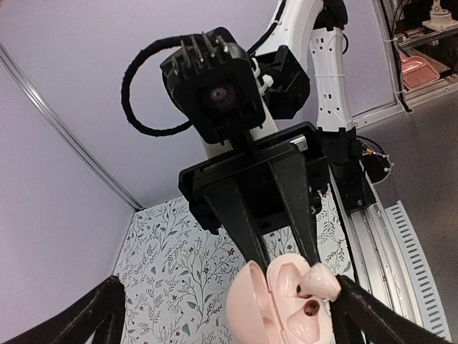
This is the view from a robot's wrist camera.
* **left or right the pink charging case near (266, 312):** Right.
